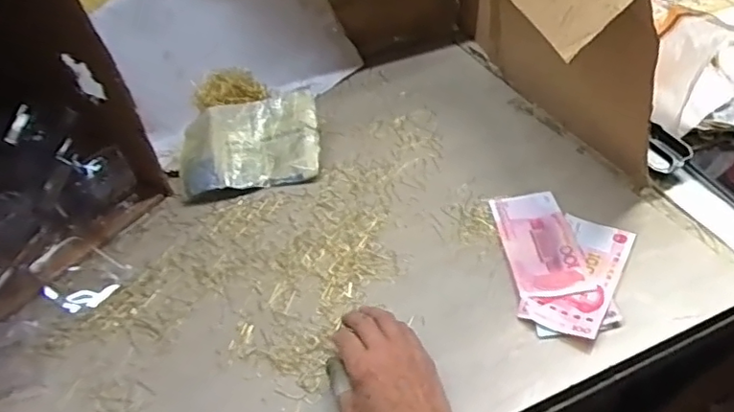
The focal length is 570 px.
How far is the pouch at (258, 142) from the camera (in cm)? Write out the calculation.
Edge pixels: (183, 137), (320, 138)
True size ≈ 18.9 cm
Size in the image = sqrt((320 - 183)^2 + (138 - 137)^2) = 137 px
Depth = focal length * true size / size in the image = 570 * 18.9 / 137 = 78.6 cm
